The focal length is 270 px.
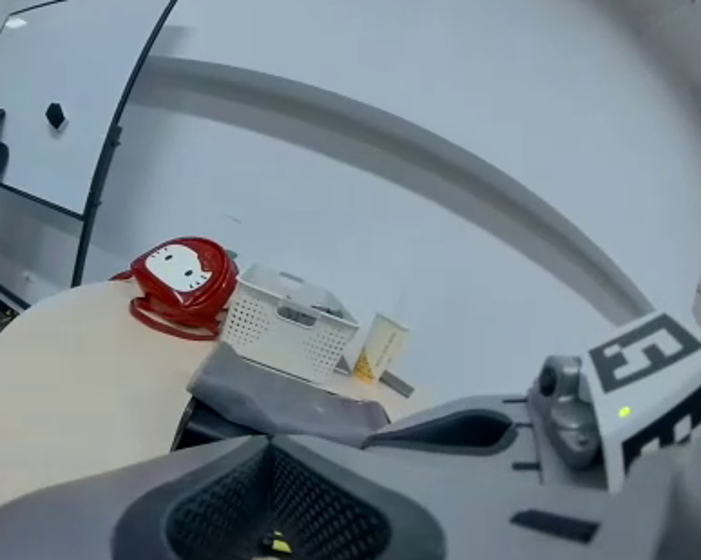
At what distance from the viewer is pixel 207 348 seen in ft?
1.46

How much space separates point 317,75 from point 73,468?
1067 mm

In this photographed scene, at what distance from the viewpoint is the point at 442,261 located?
3.377ft

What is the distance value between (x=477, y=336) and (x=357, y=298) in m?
0.50

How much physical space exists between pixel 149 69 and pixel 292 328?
1211 mm

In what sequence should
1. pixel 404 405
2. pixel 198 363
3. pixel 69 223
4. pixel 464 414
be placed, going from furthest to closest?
pixel 69 223 > pixel 404 405 > pixel 198 363 > pixel 464 414

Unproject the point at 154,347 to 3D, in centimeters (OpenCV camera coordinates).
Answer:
(-31.2, 11.0, 35.8)

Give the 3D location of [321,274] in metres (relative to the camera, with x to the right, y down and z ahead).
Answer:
(-0.101, -0.020, 0.980)

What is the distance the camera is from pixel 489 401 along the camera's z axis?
0.18 meters

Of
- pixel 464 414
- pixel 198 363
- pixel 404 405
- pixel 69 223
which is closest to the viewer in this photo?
pixel 464 414

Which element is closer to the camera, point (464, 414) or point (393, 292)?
point (464, 414)

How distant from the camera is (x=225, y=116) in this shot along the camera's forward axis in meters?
0.86

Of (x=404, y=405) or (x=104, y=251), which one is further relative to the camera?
(x=104, y=251)

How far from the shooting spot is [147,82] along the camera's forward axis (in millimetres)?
792

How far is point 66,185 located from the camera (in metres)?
0.56

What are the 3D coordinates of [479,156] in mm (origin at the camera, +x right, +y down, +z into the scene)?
(434, -395, 878)

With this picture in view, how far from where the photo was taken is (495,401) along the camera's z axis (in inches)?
7.05

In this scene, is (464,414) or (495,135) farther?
(495,135)

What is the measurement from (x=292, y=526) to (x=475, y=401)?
6.05 inches

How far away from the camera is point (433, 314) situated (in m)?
1.05

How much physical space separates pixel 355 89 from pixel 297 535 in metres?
1.01

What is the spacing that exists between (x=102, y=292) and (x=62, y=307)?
0.396ft

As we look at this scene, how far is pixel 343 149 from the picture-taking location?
0.94 meters
